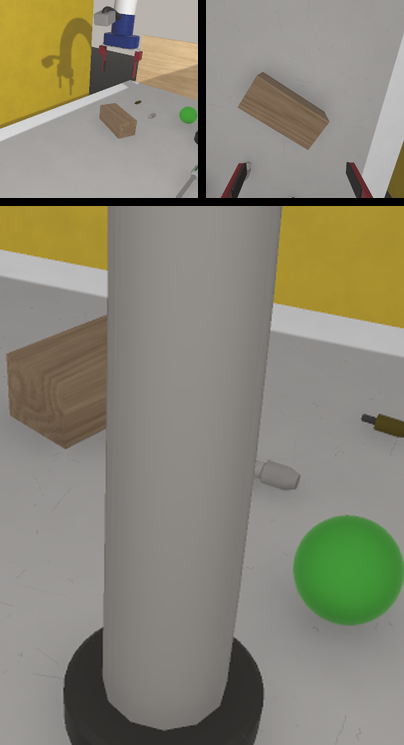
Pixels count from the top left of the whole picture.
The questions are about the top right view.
Input: What distance separates point (247, 100) from the camera? No need to be exact.
Output: 256 millimetres
Input: Which has the larger distance to the camera, the block near (284, 110) or the plug near (248, 169)?
Output: The plug
Input: distance from camera to point (247, 197)? No need to be exact.
Output: 353 millimetres
Input: Which of point (326, 181) or point (374, 50) is the shorter distance from the camera?
Output: Point (374, 50)
Input: What is the depth value of point (303, 70)? No need to be exact.
Output: 297 millimetres
